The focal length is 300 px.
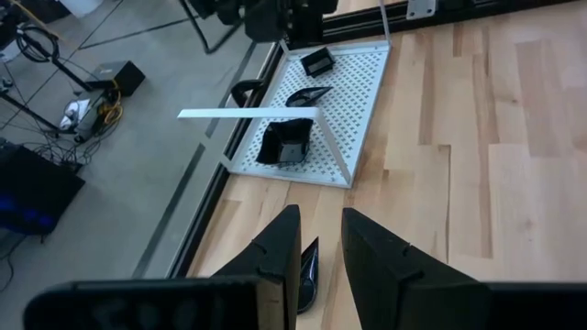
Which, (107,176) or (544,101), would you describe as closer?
(544,101)

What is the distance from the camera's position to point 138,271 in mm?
1654

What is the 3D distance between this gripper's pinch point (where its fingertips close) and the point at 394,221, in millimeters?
301

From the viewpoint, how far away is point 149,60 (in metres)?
3.221

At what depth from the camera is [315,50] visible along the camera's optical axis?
0.650m

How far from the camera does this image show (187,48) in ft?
10.012

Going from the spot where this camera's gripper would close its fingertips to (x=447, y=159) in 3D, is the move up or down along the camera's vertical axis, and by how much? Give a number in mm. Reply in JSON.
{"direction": "up", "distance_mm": 31}

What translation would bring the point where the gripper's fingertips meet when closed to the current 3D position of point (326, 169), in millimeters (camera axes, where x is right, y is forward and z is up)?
(37, 355, 17)

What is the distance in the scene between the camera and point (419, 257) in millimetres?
69

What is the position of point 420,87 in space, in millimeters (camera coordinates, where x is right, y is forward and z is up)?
(205, 486, 132)

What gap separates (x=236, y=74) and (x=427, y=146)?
2.241 metres

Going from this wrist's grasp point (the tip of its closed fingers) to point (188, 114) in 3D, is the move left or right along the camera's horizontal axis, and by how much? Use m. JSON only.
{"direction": "left", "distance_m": 0.162}

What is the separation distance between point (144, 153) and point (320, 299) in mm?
2299

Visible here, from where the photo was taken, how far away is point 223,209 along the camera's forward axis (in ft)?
1.653

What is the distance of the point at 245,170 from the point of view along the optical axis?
52.4cm

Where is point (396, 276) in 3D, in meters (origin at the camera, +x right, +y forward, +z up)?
(0.021, 0.062, -0.023)

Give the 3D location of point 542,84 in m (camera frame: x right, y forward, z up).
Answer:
(0.342, 0.407, 0.115)

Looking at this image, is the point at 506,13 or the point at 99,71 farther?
the point at 99,71

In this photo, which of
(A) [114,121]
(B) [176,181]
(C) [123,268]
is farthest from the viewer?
(A) [114,121]

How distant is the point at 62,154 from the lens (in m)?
2.637

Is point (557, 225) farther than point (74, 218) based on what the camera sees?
No

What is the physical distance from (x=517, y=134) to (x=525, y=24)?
227mm

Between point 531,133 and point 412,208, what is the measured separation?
0.591 ft

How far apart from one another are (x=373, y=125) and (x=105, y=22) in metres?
5.353

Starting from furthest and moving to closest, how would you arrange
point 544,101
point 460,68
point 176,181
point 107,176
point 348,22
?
point 107,176 > point 176,181 > point 348,22 > point 460,68 > point 544,101

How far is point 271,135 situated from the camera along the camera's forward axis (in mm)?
517

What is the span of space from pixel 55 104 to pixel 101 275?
7.872 feet
